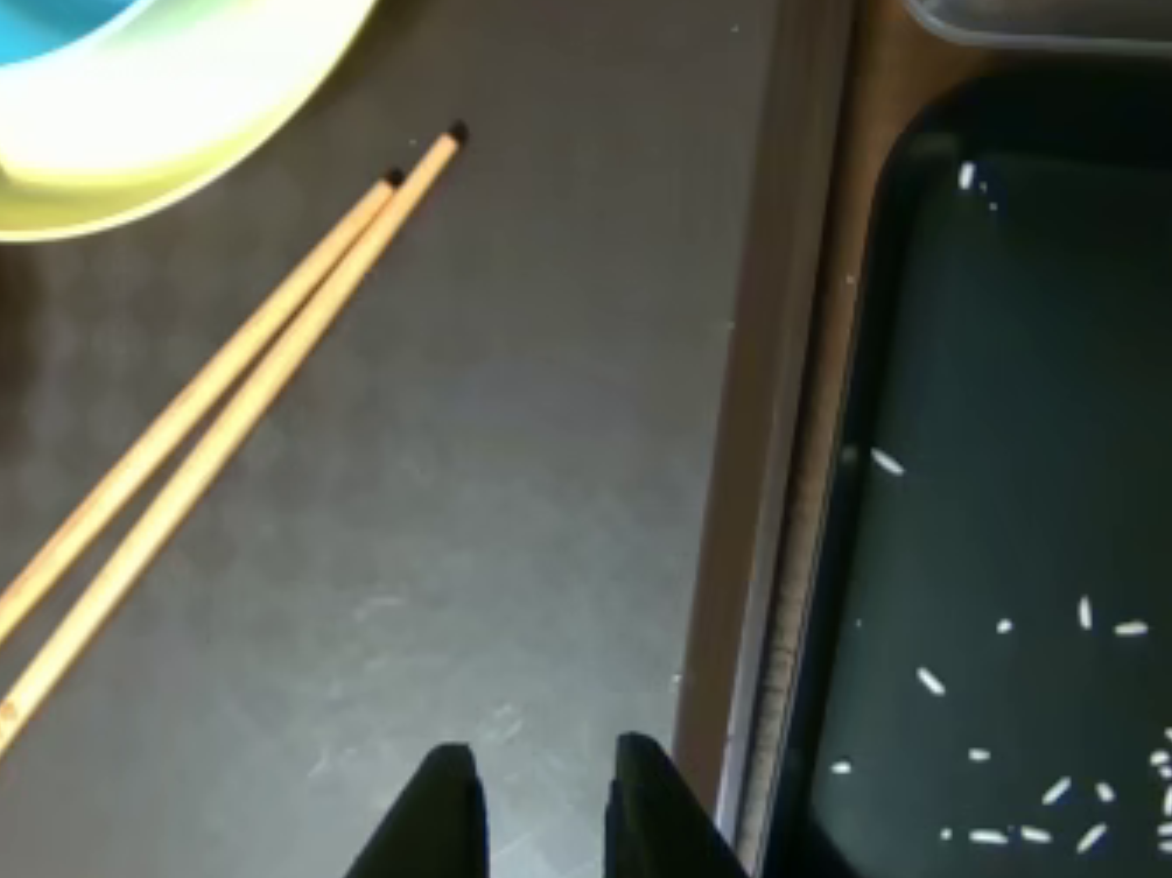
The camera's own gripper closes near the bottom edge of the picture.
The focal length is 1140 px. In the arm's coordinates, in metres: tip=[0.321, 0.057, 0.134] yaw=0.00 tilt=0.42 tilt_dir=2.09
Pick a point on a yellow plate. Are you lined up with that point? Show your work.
Yellow plate: at (47, 148)
Spot straight below the gripper: (673, 544)
Gap right in the picture ≈ -0.142 m
Gap up in the picture ≈ 0.085 m
Picture right, in the arm's axes = (cos(yaw), sin(yaw)) = (cos(0.00), sin(0.00)) = (1.000, 0.000)
Picture up, in the arm's axes = (-sin(yaw), cos(yaw)) = (0.000, 1.000)
Move = gap right * picture right + gap up * picture up = -0.142 * (1.000, 0.000) + 0.085 * (0.000, 1.000) = (-0.142, 0.085) m
New position = tip + move = (0.321, 0.057) + (-0.142, 0.085) = (0.179, 0.142) m
Length of the move = sqrt((-0.142)^2 + 0.085^2) = 0.165 m
Lined up (within 0.02 m)? 0.165 >= 0.02, so no
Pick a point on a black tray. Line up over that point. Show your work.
Black tray: at (1065, 334)
Spot straight below the gripper: (673, 544)
Gap right in the picture ≈ 0.074 m
Gap up in the picture ≈ 0.045 m
Picture right, in the arm's axes = (cos(yaw), sin(yaw)) = (cos(0.00), sin(0.00)) = (1.000, 0.000)
Picture up, in the arm's axes = (-sin(yaw), cos(yaw)) = (0.000, 1.000)
Move = gap right * picture right + gap up * picture up = 0.074 * (1.000, 0.000) + 0.045 * (0.000, 1.000) = (0.074, 0.045) m
New position = tip + move = (0.321, 0.057) + (0.074, 0.045) = (0.395, 0.102) m
Length of the move = sqrt(0.074^2 + 0.045^2) = 0.087 m
Lined up before moving (within 0.02 m)? 0.087 >= 0.02, so no
